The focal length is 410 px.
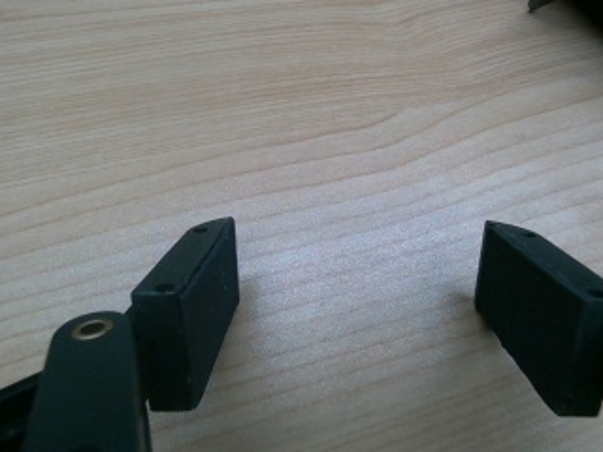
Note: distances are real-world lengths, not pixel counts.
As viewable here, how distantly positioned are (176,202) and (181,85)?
50 mm

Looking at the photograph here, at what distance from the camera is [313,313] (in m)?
0.108

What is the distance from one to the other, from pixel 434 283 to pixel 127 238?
88mm

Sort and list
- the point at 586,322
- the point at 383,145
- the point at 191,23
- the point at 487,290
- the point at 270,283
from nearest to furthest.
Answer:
the point at 586,322
the point at 487,290
the point at 270,283
the point at 383,145
the point at 191,23

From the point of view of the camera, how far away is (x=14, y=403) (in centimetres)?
6.2

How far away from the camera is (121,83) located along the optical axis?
15.2 centimetres

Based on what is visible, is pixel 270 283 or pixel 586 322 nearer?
pixel 586 322

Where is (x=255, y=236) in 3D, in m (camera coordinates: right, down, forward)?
(-0.013, 0.003, 0.120)

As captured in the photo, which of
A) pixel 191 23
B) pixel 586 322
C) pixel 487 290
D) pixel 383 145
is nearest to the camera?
pixel 586 322

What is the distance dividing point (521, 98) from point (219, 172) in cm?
10.9

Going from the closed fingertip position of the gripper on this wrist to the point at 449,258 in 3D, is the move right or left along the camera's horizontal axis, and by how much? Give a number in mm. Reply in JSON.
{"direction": "right", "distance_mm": 28}

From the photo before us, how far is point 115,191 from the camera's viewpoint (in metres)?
0.129

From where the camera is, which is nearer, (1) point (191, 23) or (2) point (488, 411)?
(2) point (488, 411)

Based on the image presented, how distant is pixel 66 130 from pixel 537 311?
14.8cm

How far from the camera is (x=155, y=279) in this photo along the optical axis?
6.9cm

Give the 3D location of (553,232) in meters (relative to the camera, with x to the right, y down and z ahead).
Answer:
(0.074, 0.002, 0.117)

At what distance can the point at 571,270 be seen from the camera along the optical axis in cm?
6.9

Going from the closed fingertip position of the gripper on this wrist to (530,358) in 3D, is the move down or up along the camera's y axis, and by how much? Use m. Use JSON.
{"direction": "down", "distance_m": 0.017}

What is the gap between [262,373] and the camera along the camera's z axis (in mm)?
101

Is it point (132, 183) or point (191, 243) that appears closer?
point (191, 243)

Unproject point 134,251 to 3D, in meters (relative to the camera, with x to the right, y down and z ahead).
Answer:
(-0.047, 0.007, 0.118)

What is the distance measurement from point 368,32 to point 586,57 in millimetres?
85

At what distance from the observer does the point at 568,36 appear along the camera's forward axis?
0.158m

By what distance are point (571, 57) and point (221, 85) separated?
0.440 feet

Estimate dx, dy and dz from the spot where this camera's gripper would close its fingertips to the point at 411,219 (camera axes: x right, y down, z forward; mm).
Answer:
(18, -10, 8)

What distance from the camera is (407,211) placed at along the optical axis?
122 millimetres

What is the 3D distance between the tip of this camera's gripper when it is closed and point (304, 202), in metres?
0.023
